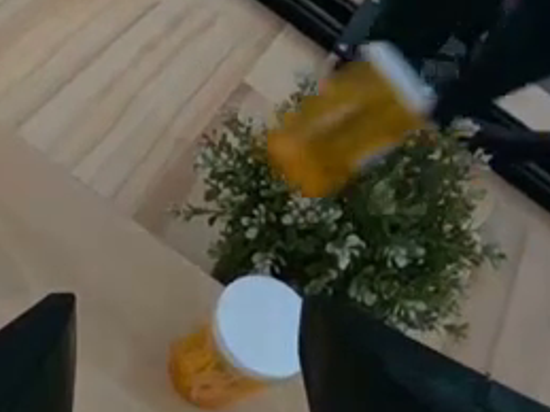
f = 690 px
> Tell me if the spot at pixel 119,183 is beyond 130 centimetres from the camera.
nope
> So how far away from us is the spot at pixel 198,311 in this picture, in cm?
35.8 centimetres
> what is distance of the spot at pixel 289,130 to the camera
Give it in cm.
31.9 centimetres
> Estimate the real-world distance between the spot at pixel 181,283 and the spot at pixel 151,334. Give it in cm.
3.5 centimetres
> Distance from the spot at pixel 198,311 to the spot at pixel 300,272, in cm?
6.6 centimetres
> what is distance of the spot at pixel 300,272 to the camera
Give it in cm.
39.4 centimetres
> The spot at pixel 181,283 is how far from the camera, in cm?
36.1 centimetres
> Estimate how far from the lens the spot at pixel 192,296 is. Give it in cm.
36.0 centimetres
